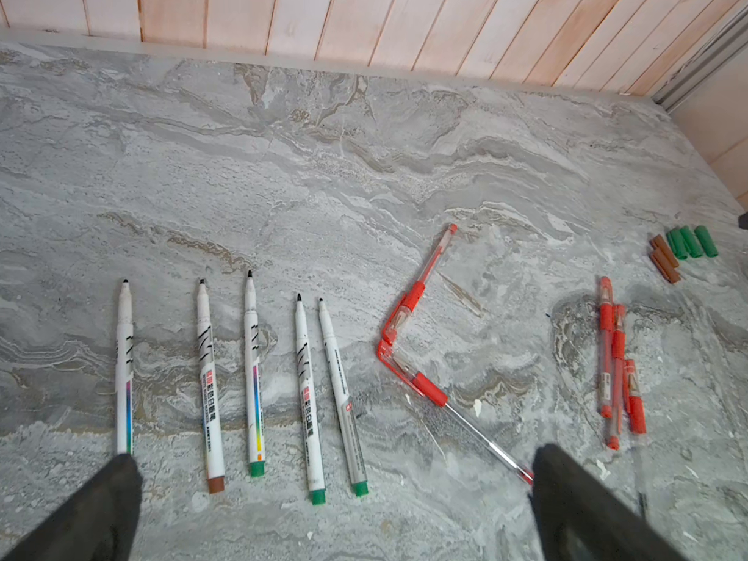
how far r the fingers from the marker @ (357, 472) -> 20.4 cm away.
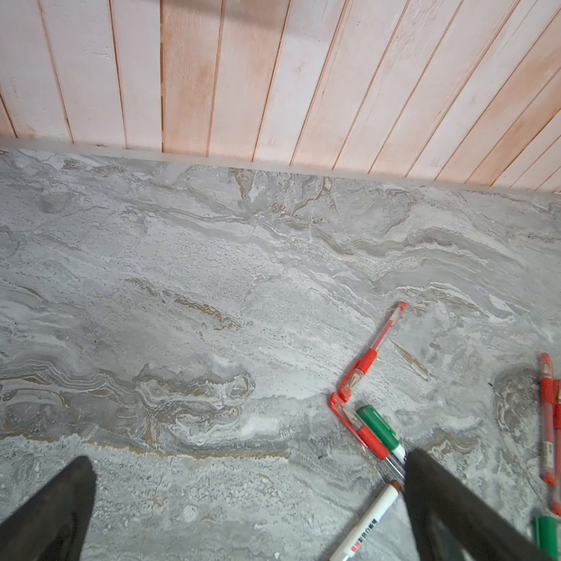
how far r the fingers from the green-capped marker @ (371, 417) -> 23.7 cm away.
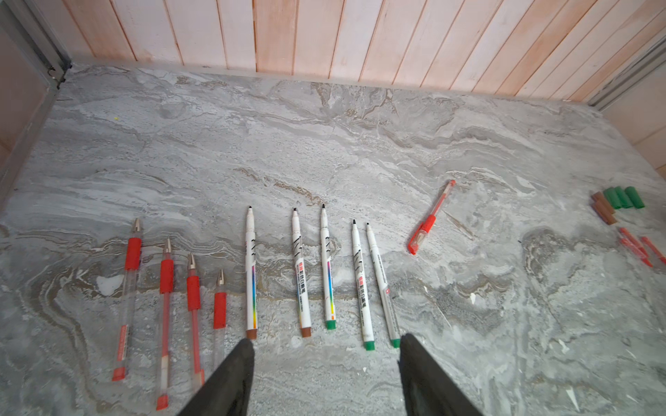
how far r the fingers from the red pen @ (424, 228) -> 25.0 cm away.
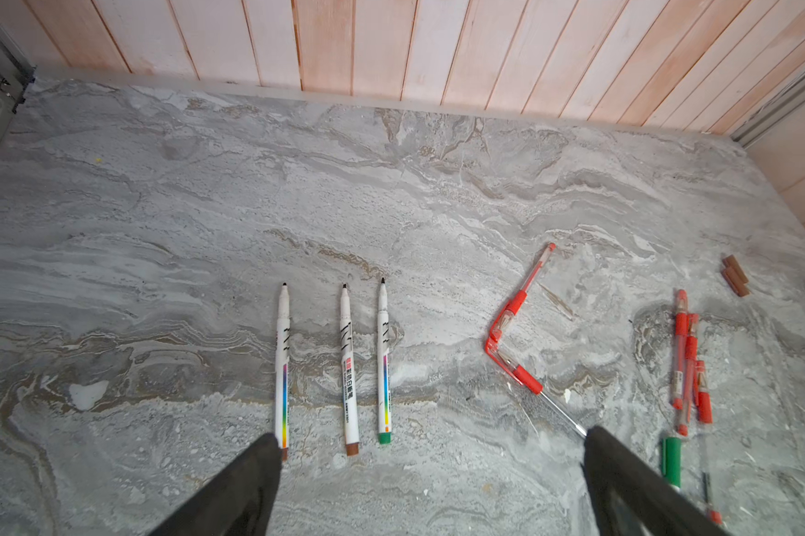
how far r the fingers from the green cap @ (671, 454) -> 32.8 cm away.
